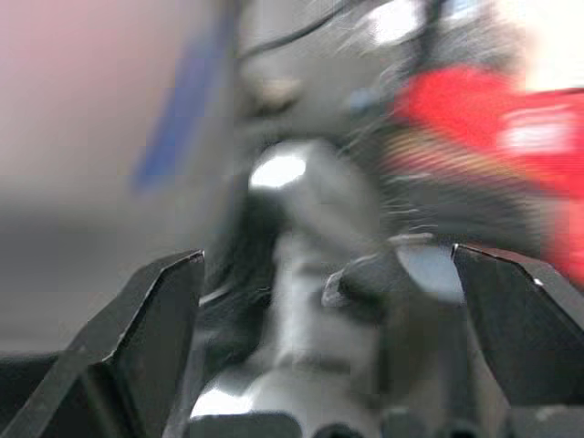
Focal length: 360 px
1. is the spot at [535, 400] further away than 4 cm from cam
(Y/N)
Y.
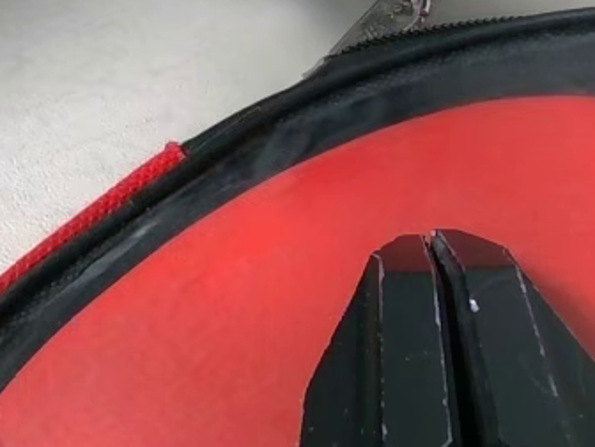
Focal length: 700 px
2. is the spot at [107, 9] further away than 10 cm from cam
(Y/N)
Y.
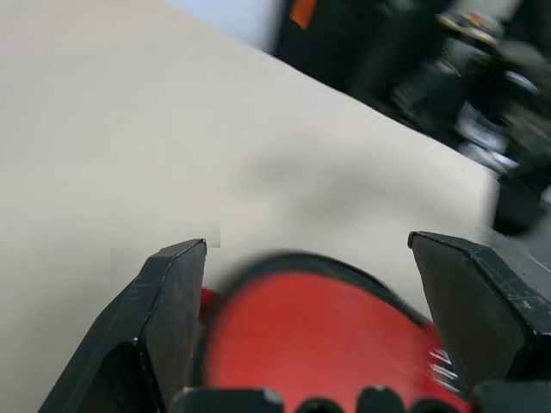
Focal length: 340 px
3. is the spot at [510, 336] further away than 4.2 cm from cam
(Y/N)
Y.
